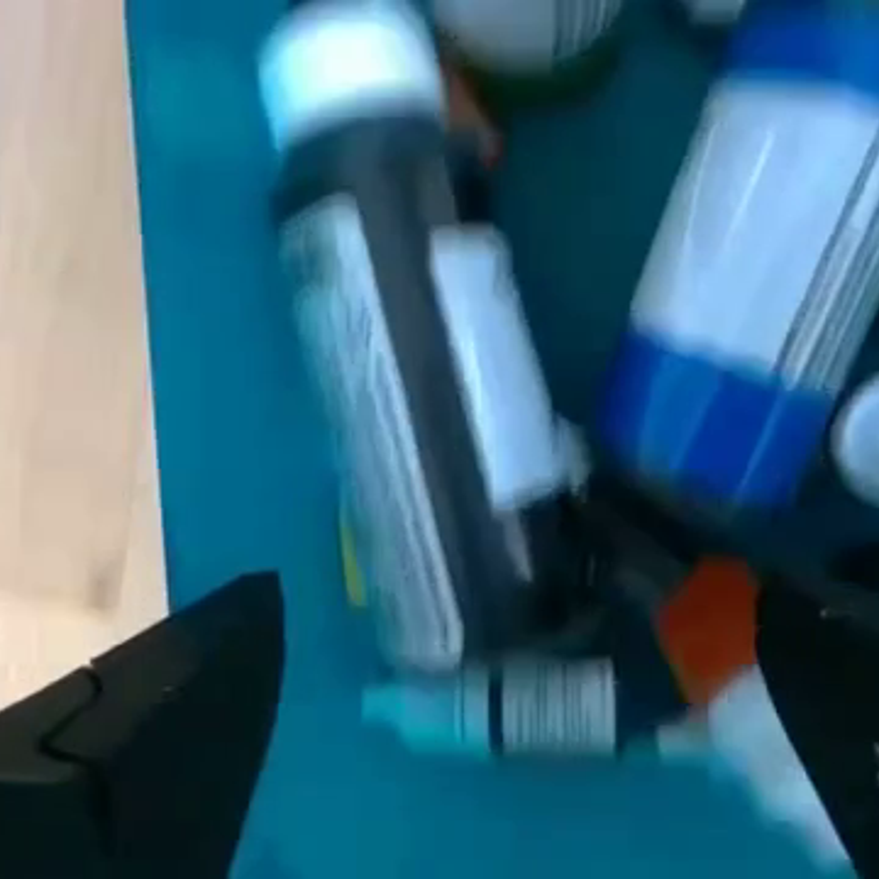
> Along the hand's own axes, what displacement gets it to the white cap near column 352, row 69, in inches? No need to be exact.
left: 1in; up: 3in; forward: 1in
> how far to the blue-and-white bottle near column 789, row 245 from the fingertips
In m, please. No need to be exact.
0.06m
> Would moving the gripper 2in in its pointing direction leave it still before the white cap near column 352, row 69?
no
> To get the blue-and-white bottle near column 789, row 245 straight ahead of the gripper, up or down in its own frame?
up
